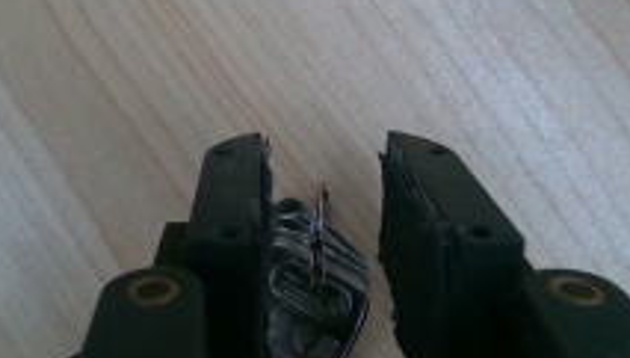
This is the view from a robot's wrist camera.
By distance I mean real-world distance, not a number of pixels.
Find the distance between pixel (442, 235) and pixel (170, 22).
I'd say 3.2 inches.
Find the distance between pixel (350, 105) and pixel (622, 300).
I'd say 2.7 inches.
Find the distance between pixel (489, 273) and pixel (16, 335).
I'd say 4.1 inches.
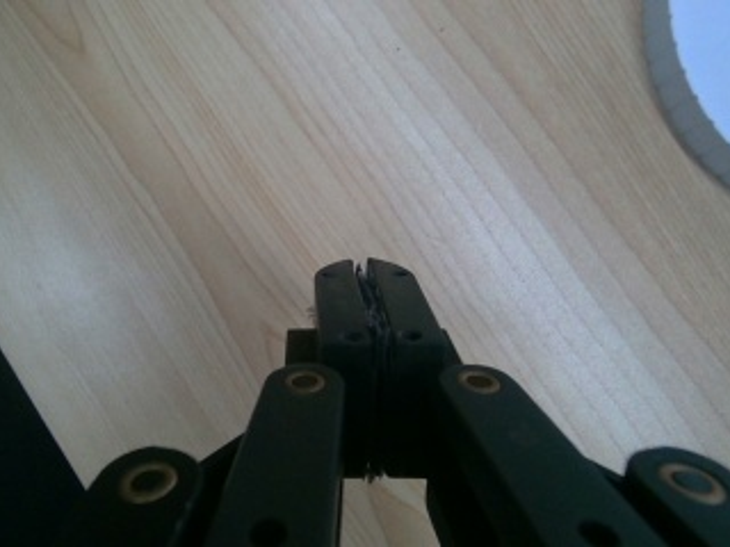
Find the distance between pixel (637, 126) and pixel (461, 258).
I'd say 3.2 inches.
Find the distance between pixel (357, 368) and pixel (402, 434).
I'd say 0.5 inches.
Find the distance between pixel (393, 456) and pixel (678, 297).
I'd say 6.2 inches.
